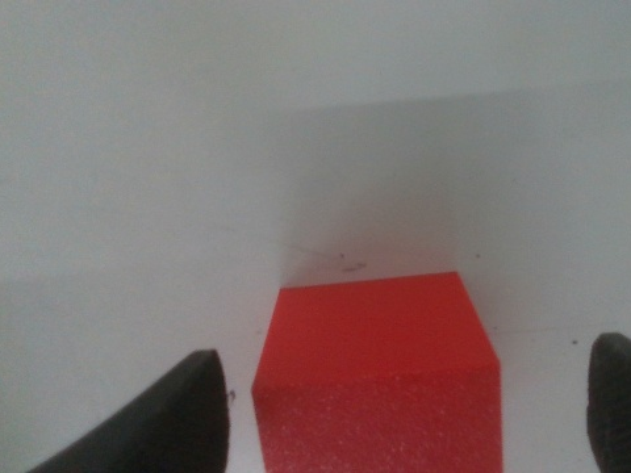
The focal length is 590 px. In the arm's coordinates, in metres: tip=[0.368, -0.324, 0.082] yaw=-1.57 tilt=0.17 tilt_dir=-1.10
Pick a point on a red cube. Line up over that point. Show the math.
Red cube: pixel (377, 381)
Spot straight below the gripper: (412, 387)
Gap right in the image ≈ -0.007 m
Gap up in the image ≈ 0.002 m
Image right, in the arm's axes = (cos(yaw), sin(yaw)) = (cos(-1.57), sin(-1.57)) = (0.001, -1.000)
Image up, in the arm's axes = (-sin(yaw), cos(yaw)) = (1.000, 0.001)
Move = gap right * image right + gap up * image up = -0.007 * (0.001, -1.000) + 0.002 * (1.000, 0.001) = (0.002, 0.007) m
Goal = tip + move = (0.368, -0.324) + (0.002, 0.007) = (0.370, -0.317) m
Length of the move = sqrt(0.002^2 + 0.007^2) = 0.007 m
Lined up already (within 0.02 m)? 0.007 < 0.02, so yes
